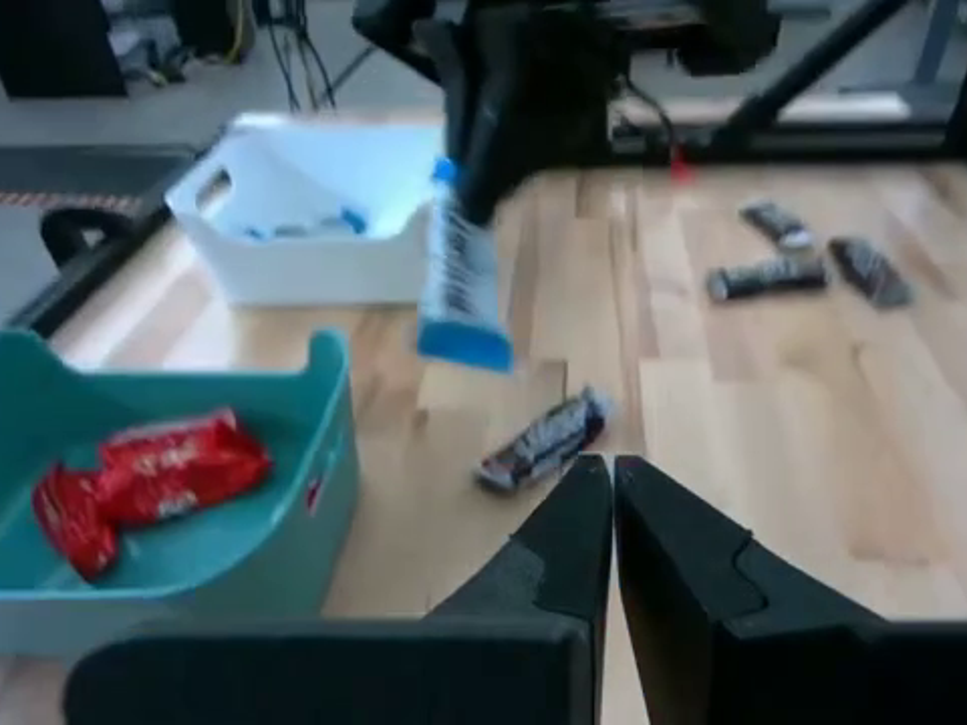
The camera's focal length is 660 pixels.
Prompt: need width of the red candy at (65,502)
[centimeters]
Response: 2.8 cm

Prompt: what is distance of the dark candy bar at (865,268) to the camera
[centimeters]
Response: 44.9 cm

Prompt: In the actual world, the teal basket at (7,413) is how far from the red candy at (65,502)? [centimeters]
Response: 6.4 cm

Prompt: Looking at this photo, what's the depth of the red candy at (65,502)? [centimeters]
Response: 30.4 cm

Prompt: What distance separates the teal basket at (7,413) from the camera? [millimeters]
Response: 325 mm

